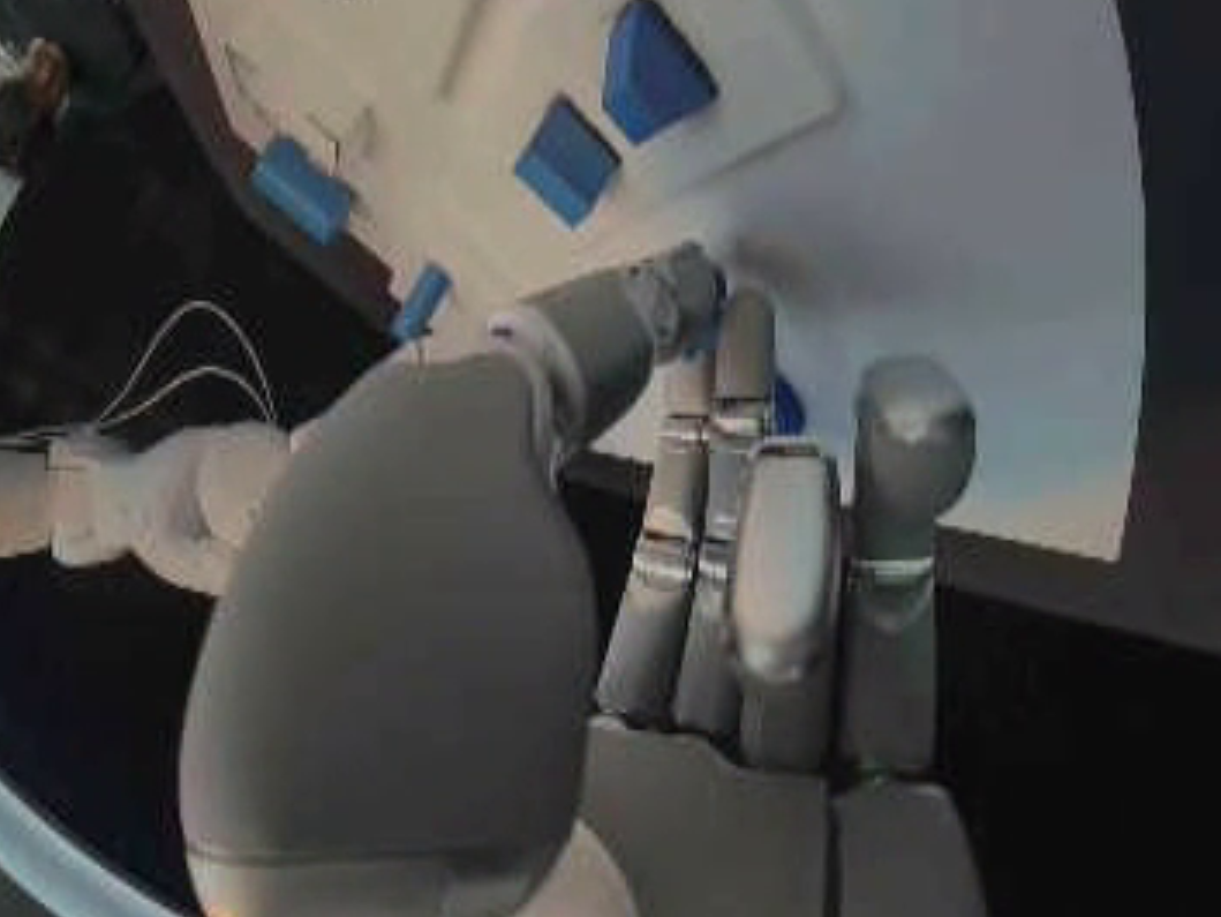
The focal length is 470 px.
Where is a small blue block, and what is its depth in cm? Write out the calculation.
Pixel: (655, 81)
Edge pixels: (613, 28), (677, 118)
Span in the image = √((677 − 613)² + (118 − 28)²) = 110 px
True span ≈ 2.0 cm
Distance = focal length × true span / span in the image = 470 × 2.0 / 110 = 8.5 cm
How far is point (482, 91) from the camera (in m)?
0.129
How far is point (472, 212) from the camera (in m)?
0.194
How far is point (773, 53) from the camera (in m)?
0.071
